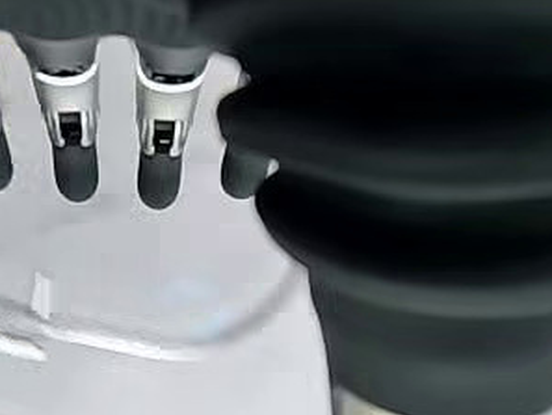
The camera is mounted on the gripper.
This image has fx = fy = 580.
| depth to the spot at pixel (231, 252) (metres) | 0.599 |
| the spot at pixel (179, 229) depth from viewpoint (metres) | 0.582 |
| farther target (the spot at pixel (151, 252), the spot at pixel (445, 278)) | spot at pixel (151, 252) |
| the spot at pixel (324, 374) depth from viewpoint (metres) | 0.632 |
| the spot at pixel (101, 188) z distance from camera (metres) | 0.557 |
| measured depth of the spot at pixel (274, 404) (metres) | 0.616 |
